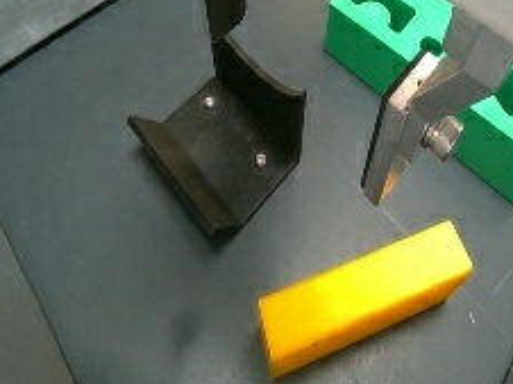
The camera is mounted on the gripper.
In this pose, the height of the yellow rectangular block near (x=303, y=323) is 5.0 centimetres.
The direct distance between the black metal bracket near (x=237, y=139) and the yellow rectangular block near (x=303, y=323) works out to 16.0 centimetres.
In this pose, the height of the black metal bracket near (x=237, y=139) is 6.0 centimetres.
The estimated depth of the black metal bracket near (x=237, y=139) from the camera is 34.7 centimetres.
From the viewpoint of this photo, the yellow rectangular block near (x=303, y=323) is 23.1 centimetres away.
